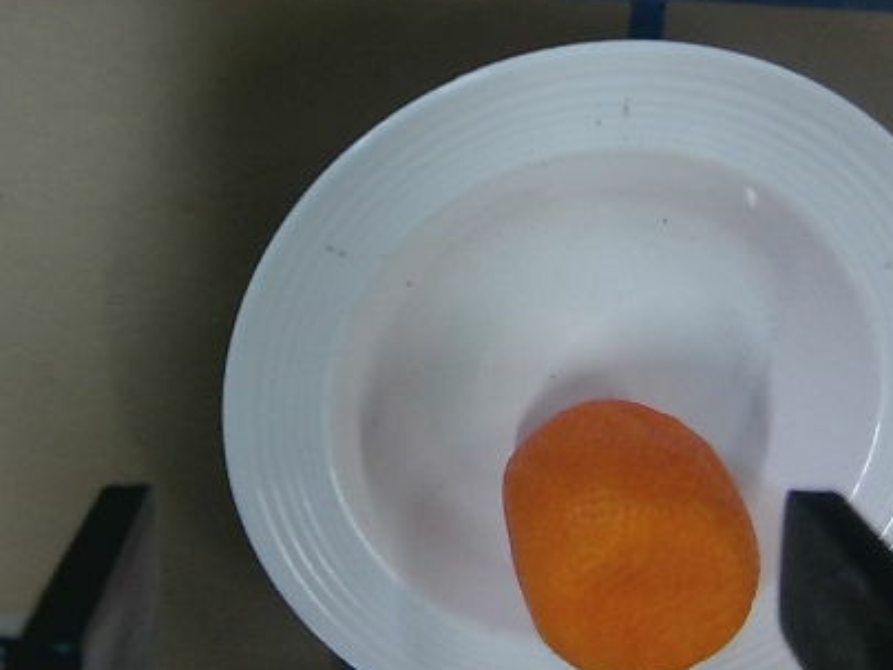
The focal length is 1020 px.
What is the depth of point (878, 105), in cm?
30.5
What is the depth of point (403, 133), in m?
0.268
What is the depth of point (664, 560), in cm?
26.4
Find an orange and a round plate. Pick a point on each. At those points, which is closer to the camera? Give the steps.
Orange: pixel (635, 560), depth ≈ 26.5 cm
Round plate: pixel (666, 226), depth ≈ 30.2 cm
Compare the depths: 26.5 < 30.2
Closer: orange
